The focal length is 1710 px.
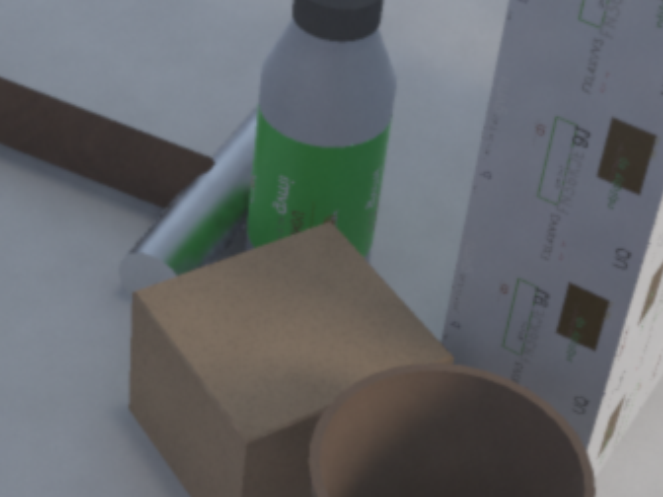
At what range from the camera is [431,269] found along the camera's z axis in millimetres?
648

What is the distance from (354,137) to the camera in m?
0.577

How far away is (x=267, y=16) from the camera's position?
29.93 inches

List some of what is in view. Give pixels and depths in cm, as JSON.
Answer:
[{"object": "box", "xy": [261, 373], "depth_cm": 52.1}, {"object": "bottle", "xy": [324, 111], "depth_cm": 56.8}]

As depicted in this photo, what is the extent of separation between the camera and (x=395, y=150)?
0.699 meters

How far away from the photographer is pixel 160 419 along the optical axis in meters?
0.556

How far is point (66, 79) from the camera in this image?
0.712 meters

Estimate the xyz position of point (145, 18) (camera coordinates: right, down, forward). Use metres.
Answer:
(-0.082, -0.101, 0.750)

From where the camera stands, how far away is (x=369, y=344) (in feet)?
1.756

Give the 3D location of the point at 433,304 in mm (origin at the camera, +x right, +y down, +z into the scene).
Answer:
(38, 21, 634)

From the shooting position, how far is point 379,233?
2.165 feet
